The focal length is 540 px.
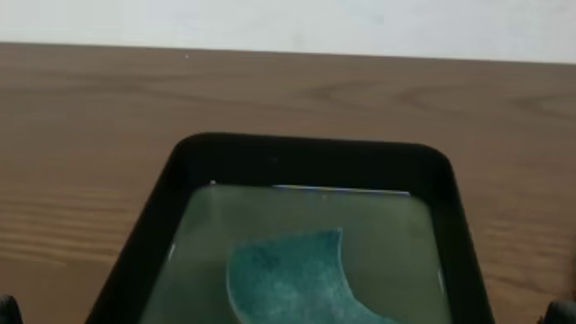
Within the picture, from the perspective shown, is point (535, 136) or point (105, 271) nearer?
point (105, 271)

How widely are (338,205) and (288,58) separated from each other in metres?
0.260

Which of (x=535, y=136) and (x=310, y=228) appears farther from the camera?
(x=535, y=136)

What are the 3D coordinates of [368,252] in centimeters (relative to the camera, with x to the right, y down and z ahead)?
(5.0, 5.6, 34.1)

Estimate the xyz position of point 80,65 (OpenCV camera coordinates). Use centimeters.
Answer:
(-22.8, -10.6, 58.1)

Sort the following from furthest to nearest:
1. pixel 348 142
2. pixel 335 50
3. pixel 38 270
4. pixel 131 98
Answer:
pixel 335 50, pixel 131 98, pixel 348 142, pixel 38 270

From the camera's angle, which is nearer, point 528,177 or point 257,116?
point 528,177

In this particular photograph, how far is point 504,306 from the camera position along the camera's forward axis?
307mm

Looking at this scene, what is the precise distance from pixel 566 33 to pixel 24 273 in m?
0.550

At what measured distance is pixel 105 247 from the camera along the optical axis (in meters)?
0.346

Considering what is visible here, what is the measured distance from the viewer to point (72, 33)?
0.613 meters

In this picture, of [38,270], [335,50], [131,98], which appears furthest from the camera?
[335,50]

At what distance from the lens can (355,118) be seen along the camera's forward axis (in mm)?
483

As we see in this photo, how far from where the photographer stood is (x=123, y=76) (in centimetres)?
55.7

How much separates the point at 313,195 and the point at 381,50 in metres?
0.260

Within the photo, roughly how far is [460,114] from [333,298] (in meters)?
0.278

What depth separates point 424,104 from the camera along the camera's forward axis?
504mm

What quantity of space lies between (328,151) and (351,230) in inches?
2.28

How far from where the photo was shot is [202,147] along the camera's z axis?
0.382 m

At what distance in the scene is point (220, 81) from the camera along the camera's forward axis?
1.789ft

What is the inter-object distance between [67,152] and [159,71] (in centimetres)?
16.1

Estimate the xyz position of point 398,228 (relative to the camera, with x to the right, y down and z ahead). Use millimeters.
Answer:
(72, 44, 358)

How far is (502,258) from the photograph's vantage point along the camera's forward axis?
1.113 ft
